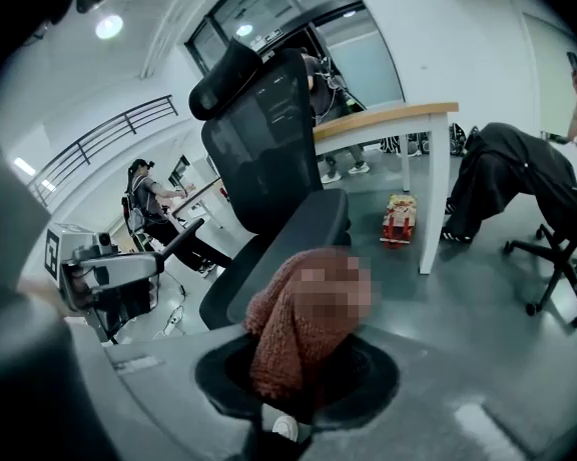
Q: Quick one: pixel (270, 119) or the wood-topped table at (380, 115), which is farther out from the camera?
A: pixel (270, 119)
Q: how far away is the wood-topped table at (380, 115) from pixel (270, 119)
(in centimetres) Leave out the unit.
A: 28.8
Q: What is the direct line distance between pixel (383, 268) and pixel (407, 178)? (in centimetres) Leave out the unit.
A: 90.6
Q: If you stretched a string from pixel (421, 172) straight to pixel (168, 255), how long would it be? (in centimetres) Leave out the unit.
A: 213.5
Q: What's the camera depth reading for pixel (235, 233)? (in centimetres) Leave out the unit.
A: 215.6
